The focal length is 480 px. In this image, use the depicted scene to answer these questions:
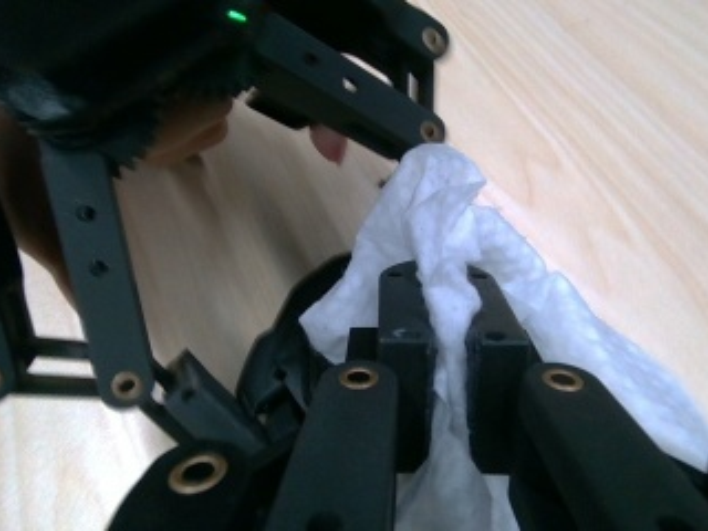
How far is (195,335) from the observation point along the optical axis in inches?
5.97

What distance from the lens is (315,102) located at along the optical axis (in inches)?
4.45

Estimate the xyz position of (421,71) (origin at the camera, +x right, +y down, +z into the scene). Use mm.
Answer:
(17, -49, 120)

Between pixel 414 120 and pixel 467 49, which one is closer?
pixel 414 120

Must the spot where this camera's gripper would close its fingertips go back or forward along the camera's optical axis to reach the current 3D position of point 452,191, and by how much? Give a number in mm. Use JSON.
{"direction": "back", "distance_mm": 25}

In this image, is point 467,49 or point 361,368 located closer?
point 361,368

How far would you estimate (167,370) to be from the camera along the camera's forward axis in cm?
10.5

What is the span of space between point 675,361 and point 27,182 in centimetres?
17.8

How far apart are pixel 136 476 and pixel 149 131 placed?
9.1 centimetres

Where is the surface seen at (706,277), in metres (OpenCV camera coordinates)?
(0.123, 0.004, 0.159)

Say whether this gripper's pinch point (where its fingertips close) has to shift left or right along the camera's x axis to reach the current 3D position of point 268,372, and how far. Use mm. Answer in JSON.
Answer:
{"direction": "left", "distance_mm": 37}

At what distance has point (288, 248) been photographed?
16.7cm

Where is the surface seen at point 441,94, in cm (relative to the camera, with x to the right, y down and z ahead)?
(3.8, -7.4, 20.6)

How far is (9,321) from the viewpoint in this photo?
0.087 meters

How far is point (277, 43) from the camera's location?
102mm

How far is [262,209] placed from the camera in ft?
0.577

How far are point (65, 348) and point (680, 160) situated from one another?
0.216 meters

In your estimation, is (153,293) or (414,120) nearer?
(414,120)

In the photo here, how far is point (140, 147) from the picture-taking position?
0.096m

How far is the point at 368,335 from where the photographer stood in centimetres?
8.2

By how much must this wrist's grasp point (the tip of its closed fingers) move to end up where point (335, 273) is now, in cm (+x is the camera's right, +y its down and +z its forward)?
(-2.1, -0.5, 1.0)

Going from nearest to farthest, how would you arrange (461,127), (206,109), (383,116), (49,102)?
(49,102)
(383,116)
(206,109)
(461,127)

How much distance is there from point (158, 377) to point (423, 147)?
2.81 inches

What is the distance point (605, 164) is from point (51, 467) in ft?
0.690

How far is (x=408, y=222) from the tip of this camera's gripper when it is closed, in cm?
2.8

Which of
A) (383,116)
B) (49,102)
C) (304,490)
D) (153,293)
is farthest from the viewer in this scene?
(153,293)

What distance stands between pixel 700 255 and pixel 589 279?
0.044m
